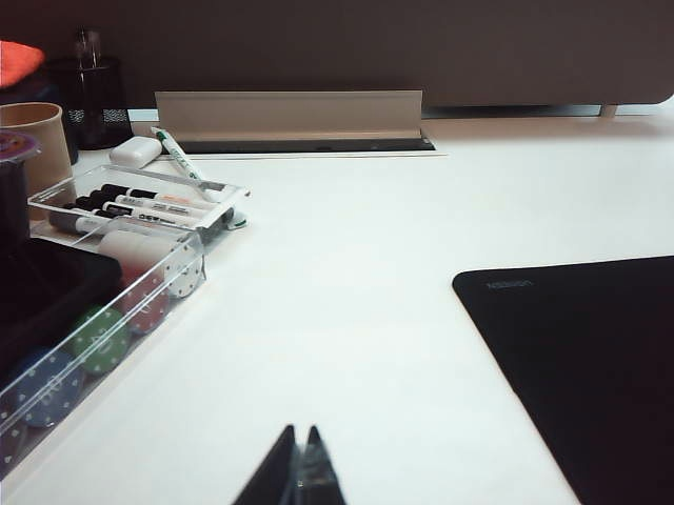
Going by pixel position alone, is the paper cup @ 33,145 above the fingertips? Yes
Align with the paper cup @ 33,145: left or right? Left
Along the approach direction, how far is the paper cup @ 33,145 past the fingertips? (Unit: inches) About 9.0 inches
